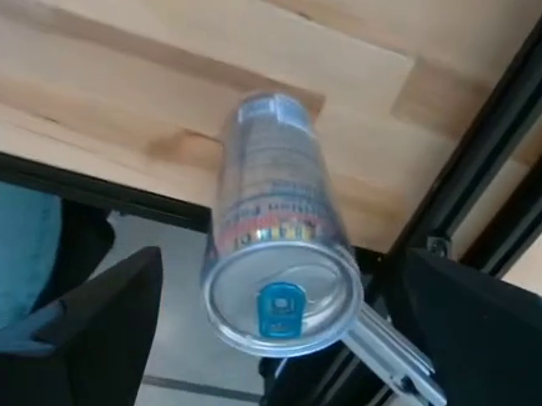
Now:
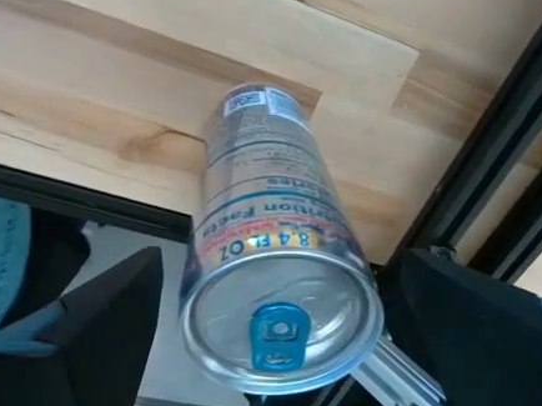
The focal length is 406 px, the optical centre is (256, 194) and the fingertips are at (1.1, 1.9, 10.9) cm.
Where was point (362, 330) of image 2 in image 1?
[348, 305]
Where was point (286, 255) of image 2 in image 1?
[285, 245]
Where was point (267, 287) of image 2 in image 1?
[271, 270]
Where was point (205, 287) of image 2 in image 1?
[221, 269]
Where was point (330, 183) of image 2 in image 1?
[327, 183]
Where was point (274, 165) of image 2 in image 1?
[278, 169]
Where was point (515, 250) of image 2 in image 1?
[507, 242]
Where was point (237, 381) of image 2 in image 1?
[248, 346]
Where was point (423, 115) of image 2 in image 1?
[421, 117]
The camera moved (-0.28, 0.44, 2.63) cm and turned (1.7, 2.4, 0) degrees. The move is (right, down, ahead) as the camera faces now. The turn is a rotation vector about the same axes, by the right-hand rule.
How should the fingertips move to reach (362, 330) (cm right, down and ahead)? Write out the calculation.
Match in image 1: (348, 305)
Lens distortion: small
Without the rotation = (348, 305) rotated by (-1.7, -2.4, 0) degrees = (331, 317)
Disparity in x = 331 − 362 = -31 px
Pixels from centre = 331 − 256 = 75 px
Depth = (focal length × move right − pixels from centre × move ahead) / disparity = (406 × (-0.28) − 75 × 2.63) / (-31) = (-113.68 − 197.25) / (-31) = -310.93 / (-31) = 10.0 cm
Right of the camera = (x − centre x) × depth / focal length = (362 − 256) × 10.0 / 406 = 2.6 cm
Down from the camera = (y − centre y) × depth / focal length = (330 − 194) × 10.0 / 406 = 3.3 cm
From the fingertips = (right, down, depth) − fingertips = (2.6, 3.3, 10.0) − (1.1, 1.9, 10.9) = (1.5, 1.4, -0.9) cm
If I closed now, would that point be between the fingertips? maybe
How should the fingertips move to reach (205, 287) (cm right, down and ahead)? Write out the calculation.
Match in image 1: (221, 269)
Lens distortion: small
Without the rotation = (221, 269) rotated by (-1.7, -2.4, 0) degrees = (204, 282)
Disparity in y = 282 − 287 = -5 px, too small to triangulate
Estimated depth ≈ 9.5 cm
Right of the camera = (x − centre x) × depth / focal length = (205 − 256) × 9.5 / 406 = -1.2 cm
Down from the camera = (y − centre y) × depth / focal length = (287 − 194) × 9.5 / 406 = 2.2 cm
From the fingertips = (right, down, depth) − fingertips = (-1.2, 2.2, 9.5) − (1.1, 1.9, 10.9) = (-2.3, 0.3, -1.4) cm
If I closed now, would that point be between the fingertips? maybe
